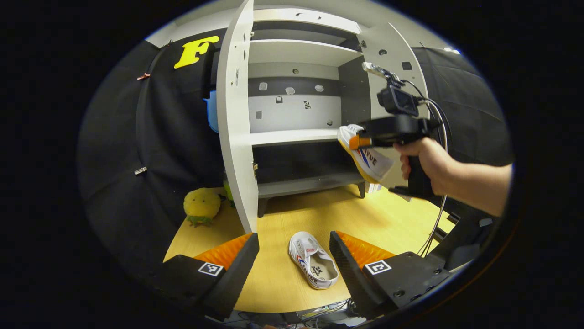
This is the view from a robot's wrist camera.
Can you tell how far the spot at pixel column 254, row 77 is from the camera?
about 59.4 centimeters
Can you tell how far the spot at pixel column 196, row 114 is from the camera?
about 63.4 centimeters
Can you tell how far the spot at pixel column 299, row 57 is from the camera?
about 52.6 centimeters
